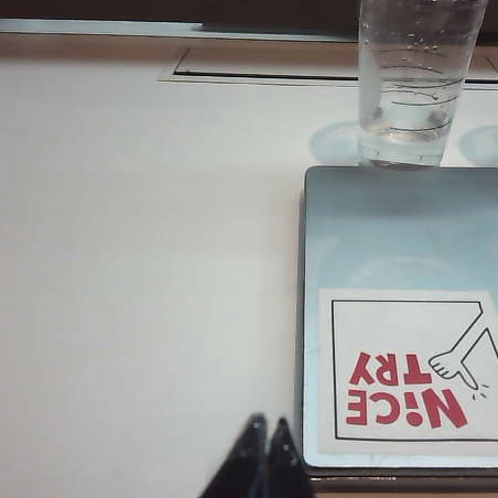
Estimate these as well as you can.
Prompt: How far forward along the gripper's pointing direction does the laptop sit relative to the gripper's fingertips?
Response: 13.5cm

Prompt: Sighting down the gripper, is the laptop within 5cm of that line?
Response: no

